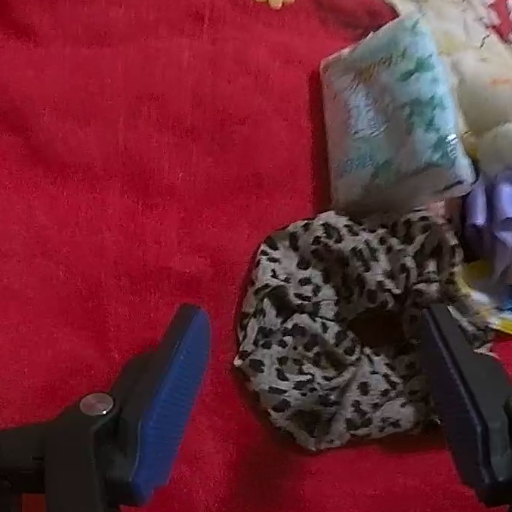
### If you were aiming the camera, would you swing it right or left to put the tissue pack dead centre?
right

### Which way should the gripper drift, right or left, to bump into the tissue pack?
right

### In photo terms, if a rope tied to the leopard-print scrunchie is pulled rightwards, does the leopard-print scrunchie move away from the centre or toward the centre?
away from the centre

